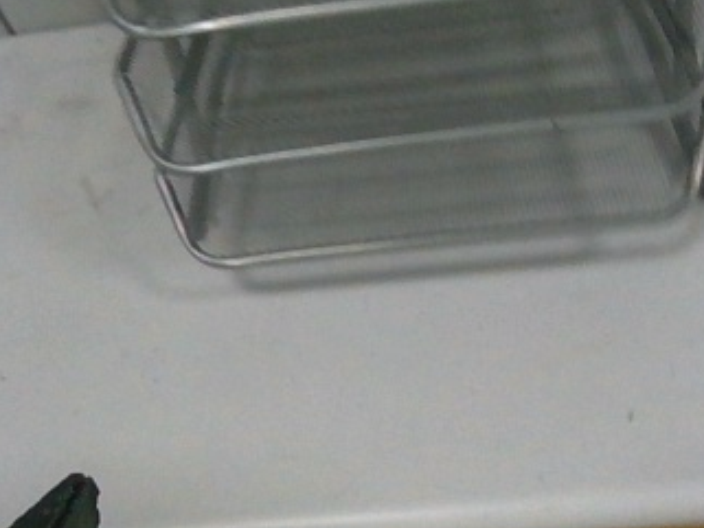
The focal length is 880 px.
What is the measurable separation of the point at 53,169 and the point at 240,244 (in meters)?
0.16

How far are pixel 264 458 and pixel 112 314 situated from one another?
0.13 meters

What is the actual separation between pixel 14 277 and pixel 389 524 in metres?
0.27

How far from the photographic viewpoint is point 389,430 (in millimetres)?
385

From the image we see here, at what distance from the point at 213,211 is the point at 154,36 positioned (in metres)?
0.17

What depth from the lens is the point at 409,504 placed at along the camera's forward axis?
0.35 metres

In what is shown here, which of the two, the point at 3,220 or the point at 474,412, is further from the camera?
the point at 3,220

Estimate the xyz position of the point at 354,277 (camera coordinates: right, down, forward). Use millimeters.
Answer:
(1, 7, 456)

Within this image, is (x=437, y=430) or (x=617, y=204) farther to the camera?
(x=617, y=204)

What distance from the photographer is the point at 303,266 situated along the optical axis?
0.47 meters

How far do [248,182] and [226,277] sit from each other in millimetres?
78

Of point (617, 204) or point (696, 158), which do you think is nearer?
point (696, 158)

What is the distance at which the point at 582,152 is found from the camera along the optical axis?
0.50 metres

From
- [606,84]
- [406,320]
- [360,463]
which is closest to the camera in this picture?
[360,463]

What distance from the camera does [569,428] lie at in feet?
1.22

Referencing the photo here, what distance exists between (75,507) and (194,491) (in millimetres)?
296

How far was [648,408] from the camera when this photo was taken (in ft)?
1.22

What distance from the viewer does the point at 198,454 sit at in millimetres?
389

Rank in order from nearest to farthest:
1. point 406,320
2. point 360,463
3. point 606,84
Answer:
point 360,463 → point 406,320 → point 606,84

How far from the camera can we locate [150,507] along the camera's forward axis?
0.37 m

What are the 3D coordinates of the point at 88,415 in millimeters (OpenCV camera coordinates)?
(-126, 72, 415)

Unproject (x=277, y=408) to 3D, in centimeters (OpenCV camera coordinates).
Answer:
(-3.4, 6.7, 40.2)

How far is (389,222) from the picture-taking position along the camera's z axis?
482 mm
